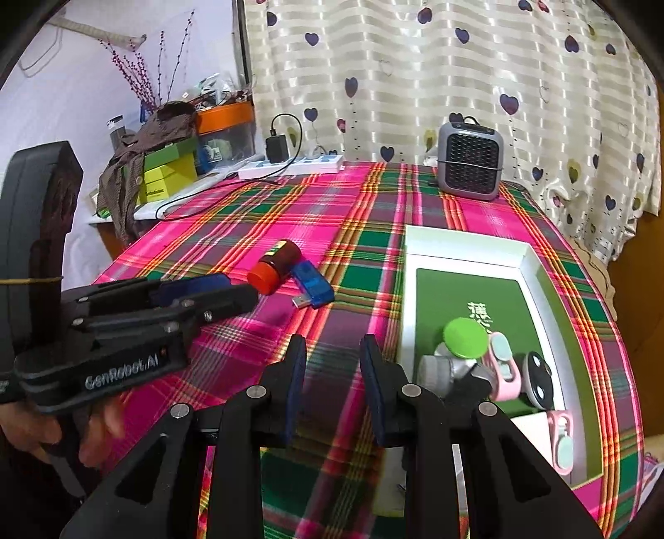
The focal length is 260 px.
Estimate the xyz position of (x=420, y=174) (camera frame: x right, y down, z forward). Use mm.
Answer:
(194, -225, 496)

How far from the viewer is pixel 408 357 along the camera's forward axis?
0.173m

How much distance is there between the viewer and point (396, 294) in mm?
228

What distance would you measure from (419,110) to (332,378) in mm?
728

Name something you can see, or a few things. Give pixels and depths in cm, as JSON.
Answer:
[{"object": "grey mini heater", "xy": [469, 161], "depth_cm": 34.7}, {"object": "green-and-white open box", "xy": [548, 298], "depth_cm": 16.9}, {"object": "blue USB stick", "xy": [312, 285], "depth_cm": 22.7}, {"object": "white power strip", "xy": [289, 165], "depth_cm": 53.5}, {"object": "red cap", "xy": [262, 277], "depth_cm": 22.6}]

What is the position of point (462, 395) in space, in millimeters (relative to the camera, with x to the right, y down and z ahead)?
(74, 66, 119)

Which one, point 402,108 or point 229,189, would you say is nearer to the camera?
point 229,189

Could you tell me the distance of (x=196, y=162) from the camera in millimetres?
684

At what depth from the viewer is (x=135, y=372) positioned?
0.069 metres

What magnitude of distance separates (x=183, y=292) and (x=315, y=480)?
0.144m

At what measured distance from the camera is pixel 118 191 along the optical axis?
51.8cm

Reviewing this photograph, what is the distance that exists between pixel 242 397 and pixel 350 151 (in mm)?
779

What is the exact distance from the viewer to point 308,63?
56.7 centimetres

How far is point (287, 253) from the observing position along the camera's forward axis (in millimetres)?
248

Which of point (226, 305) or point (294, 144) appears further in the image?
point (294, 144)

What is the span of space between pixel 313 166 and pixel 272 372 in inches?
20.36

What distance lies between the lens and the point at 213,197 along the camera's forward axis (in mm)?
497

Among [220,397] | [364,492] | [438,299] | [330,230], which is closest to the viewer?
[364,492]
